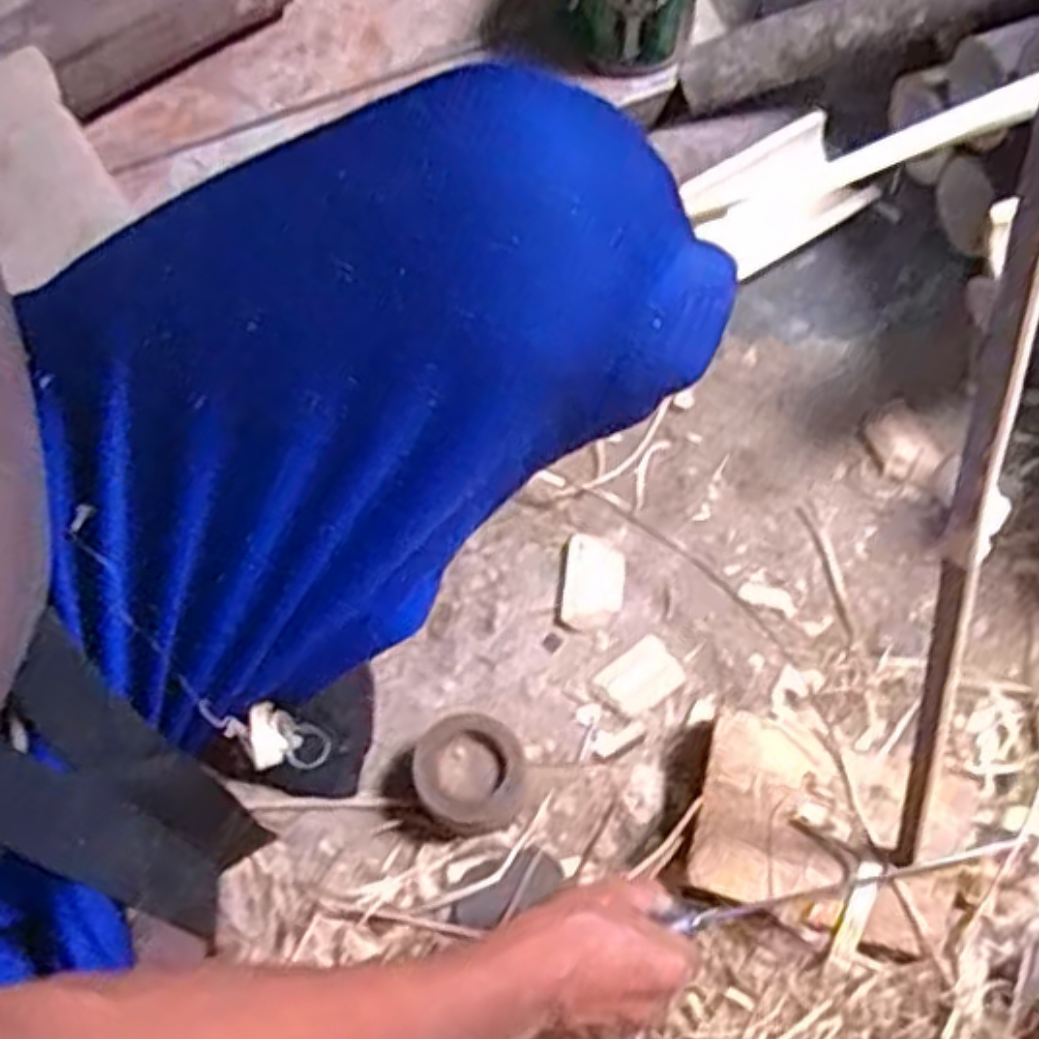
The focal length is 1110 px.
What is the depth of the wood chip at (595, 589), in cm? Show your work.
Edge pixels: (593, 535), (583, 633)
Actual size ≈ 6.9 cm
Apparent size = √((593 - 583)² + (633 - 535)²) = 99 px
Depth = focal length × actual size / apparent size = 1110 × 6.9 / 99 = 77.4 cm
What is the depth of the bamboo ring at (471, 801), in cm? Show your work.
Edge pixels: (468, 711), (468, 837)
Actual size ≈ 8.1 cm
Apparent size = 837 - 711 = 126 px
Depth = focal length × actual size / apparent size = 1110 × 8.1 / 126 = 71.4 cm
